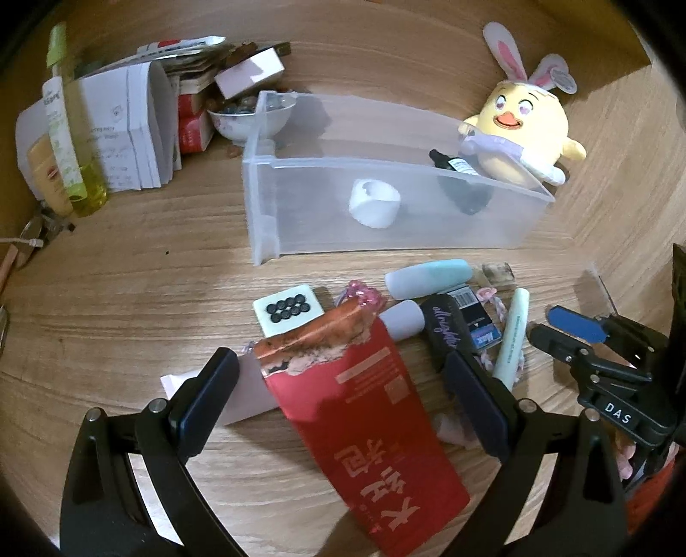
the point at column 429, row 438 observed depth (centimetres) = 10.2
the mahjong tile @ column 288, row 309 observed depth (centimetres) = 13.8
spatial distance the red packet @ column 368, row 406 to the pale green tube @ column 511, row 332 (centimetres) = 11.6
further back: the red packet @ column 368, row 406 or the white tape roll @ column 374, row 205 = white tape roll
range to the teal tube @ column 428, row 277 (centimetres) = 17.3
the yellow bunny-eared chick plush @ column 520, row 135 range from camera (centimetres) = 25.8
sensor-to-pale green tube @ column 511, row 332 distance (centimetres) = 14.8
real distance the yellow bunny-eared chick plush @ column 520, row 135 to the mahjong tile @ column 288, row 309 (centimetres) = 36.3
